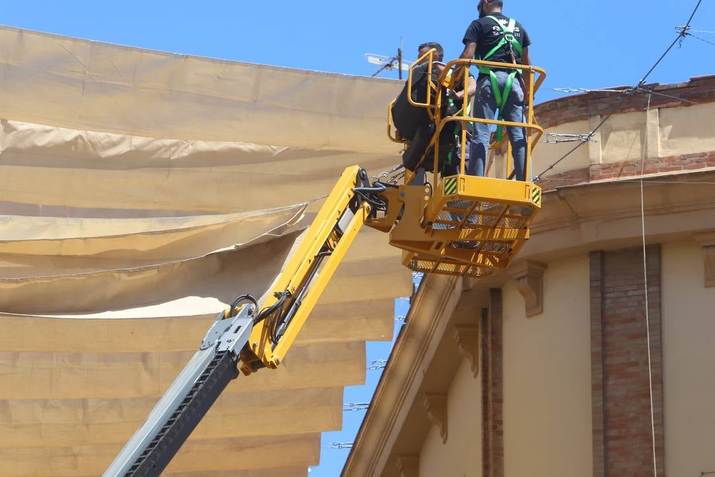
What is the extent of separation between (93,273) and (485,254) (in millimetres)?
6588

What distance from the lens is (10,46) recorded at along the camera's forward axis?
791 inches

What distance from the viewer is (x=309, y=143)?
21120mm

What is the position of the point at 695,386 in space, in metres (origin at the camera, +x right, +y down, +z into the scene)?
(3.83, 1.67, 16.99)

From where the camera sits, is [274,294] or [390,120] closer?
[274,294]

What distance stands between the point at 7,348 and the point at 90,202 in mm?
2543

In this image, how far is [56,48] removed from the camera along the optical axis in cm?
2028

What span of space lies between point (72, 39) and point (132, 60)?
0.90 meters

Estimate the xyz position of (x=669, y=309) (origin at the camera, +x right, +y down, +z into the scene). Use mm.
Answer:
(3605, 815, 17305)

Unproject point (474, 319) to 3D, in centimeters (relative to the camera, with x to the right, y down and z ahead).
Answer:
(157, 109, 2008)

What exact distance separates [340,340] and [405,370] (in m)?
1.21

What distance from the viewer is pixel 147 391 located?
931 inches

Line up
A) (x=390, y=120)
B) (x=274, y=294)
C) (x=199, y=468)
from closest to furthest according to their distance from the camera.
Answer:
1. (x=274, y=294)
2. (x=390, y=120)
3. (x=199, y=468)

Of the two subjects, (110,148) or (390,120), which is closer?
(390,120)

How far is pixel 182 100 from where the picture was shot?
68.5ft

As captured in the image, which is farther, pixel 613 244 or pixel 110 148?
pixel 110 148

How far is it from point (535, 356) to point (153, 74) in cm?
669

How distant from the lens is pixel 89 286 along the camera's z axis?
20.1 m

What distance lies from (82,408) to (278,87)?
7106 mm

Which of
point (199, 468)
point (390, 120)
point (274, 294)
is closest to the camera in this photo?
point (274, 294)

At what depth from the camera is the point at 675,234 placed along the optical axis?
17.4 meters

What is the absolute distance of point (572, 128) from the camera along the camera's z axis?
1839 cm

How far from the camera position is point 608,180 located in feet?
58.1
